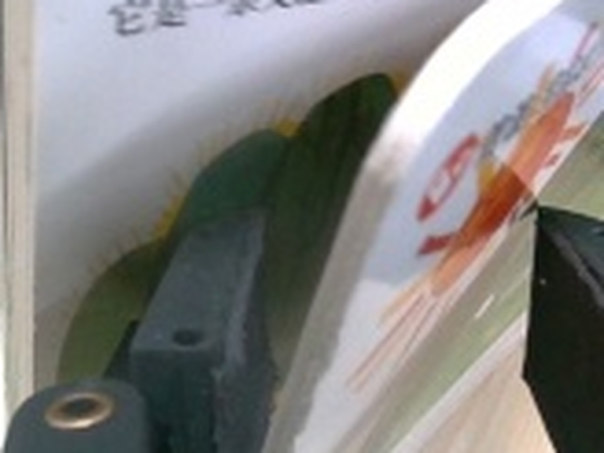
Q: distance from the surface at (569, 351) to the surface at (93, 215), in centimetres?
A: 5.1 cm
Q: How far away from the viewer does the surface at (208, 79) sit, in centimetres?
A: 7.8 cm
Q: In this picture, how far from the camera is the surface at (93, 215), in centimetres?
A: 8.1 cm
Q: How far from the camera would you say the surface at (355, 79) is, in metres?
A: 0.091 m
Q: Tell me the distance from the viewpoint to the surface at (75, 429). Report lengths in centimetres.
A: 6.4 cm
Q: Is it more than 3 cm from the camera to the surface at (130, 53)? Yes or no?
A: yes
